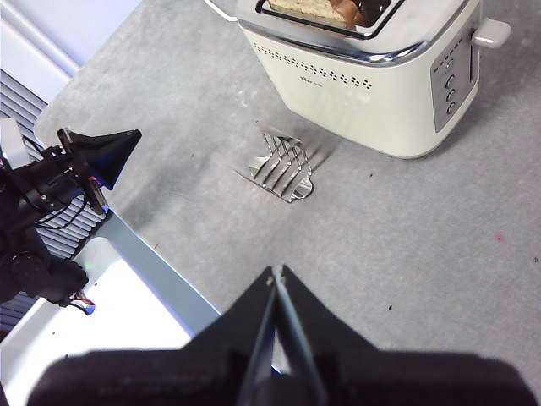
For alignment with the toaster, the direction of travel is right.
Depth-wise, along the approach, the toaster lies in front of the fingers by 258 mm.
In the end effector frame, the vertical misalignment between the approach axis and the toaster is 48 mm up.
